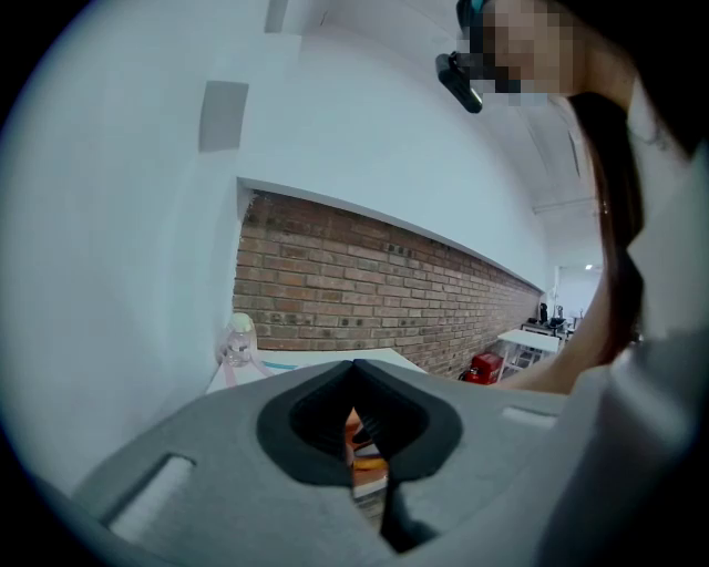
The difference in camera distance, the spot at <422, 238> minus the spot at <284, 147>, is 48.7 centimeters.
From where the picture was taken, the spot at <387, 168> is about 70.9 centimeters away.
Between the spot at <286, 294> and the wall seen at <367, 287>, the one that lies farther from the camera is the wall seen at <367, 287>.
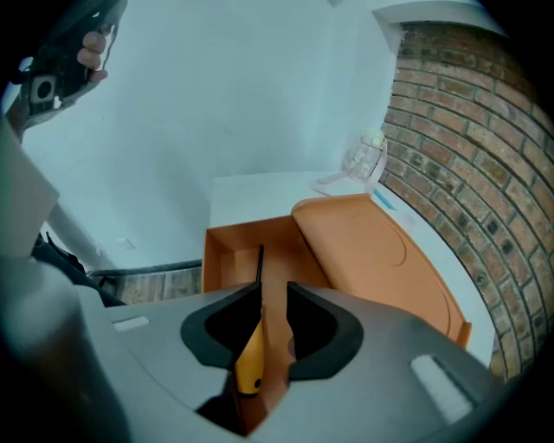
From where the picture was taken, the container seen at <372, 251> is about 12.2 centimeters away.
Between the spot at <186, 120> and the spot at <273, 199>, the one that lies farther from the camera is the spot at <186, 120>.
